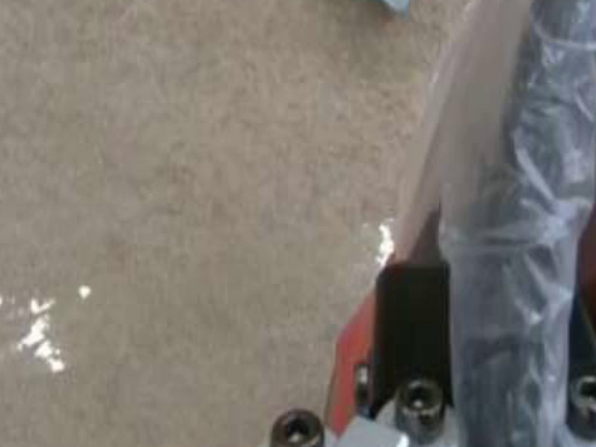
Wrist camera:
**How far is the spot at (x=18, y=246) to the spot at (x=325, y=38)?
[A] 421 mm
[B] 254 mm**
B

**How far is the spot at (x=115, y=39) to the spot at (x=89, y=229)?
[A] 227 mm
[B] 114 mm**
B

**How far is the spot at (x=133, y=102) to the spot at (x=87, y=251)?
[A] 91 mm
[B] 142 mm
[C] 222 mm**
A

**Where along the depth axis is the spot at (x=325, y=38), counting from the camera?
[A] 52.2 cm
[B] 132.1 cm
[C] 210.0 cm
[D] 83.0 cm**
A

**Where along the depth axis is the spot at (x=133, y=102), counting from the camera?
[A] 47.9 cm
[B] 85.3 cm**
A

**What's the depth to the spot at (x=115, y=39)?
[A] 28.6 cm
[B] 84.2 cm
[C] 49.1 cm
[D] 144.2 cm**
C

